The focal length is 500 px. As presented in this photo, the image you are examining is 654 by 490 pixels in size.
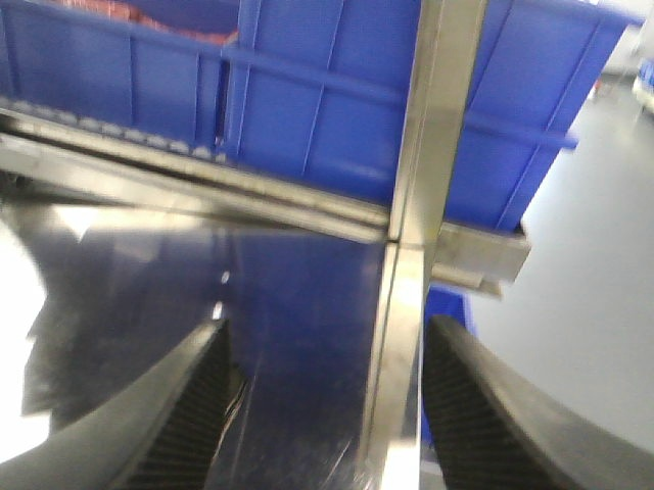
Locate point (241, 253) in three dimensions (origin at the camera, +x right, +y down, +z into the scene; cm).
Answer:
(-10.5, 3.1, 62.3)

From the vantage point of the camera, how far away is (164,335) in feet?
1.611

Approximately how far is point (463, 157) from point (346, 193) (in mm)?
168

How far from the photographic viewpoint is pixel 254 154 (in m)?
0.741

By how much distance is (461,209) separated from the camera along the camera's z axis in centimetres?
73.0

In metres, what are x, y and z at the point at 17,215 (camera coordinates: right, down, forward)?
(-0.398, -0.017, 0.657)

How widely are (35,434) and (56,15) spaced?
574 millimetres

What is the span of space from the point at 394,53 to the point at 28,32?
53.2 centimetres

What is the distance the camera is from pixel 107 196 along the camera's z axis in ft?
2.321

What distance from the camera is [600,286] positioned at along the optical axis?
78.30 inches

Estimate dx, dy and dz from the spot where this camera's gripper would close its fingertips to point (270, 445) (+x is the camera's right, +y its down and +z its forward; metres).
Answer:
(-0.045, 0.141, 0.280)

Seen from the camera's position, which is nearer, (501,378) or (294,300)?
(501,378)

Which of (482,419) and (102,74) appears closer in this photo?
(482,419)

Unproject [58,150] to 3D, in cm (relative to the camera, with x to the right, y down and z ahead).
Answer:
(-37.4, -11.0, 71.1)

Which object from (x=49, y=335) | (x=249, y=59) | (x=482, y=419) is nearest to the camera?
(x=482, y=419)

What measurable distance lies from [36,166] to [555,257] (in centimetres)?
200.6

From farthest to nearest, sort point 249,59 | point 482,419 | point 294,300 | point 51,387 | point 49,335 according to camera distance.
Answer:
1. point 249,59
2. point 294,300
3. point 49,335
4. point 51,387
5. point 482,419

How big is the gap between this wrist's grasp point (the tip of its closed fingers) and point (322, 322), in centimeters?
41.2

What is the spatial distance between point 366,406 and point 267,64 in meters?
0.438

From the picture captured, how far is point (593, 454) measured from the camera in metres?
0.067

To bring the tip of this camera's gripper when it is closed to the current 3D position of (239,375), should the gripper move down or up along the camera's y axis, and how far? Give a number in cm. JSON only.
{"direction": "down", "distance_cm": 10.1}

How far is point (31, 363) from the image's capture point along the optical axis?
0.447m

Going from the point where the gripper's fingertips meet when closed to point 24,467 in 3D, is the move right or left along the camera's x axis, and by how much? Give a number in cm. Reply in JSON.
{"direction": "left", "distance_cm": 3.7}

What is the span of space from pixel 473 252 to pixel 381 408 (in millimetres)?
340

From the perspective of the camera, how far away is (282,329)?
1.680 feet

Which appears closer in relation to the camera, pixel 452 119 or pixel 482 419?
pixel 482 419

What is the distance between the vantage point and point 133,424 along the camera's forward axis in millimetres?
73
